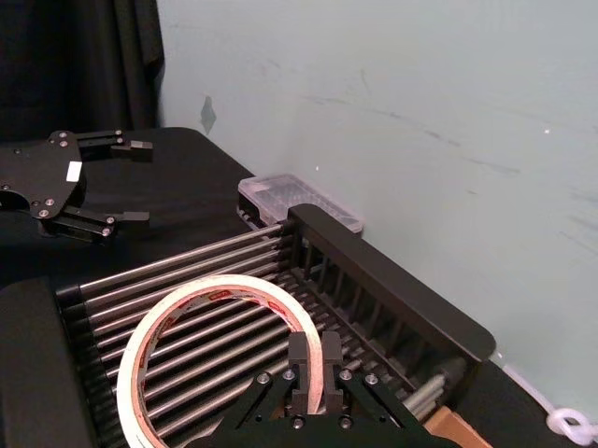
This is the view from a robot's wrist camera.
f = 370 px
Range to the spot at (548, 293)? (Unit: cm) The spot at (548, 293) sits about 28.4 cm away.
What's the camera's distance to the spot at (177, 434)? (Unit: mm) Roughly 252 mm.
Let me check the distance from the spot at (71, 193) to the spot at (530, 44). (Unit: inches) Looks like 13.8 in.
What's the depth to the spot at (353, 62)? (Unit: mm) Estimated at 391 mm.
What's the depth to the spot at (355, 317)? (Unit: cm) It's 33.6 cm away.
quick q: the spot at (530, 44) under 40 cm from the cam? yes
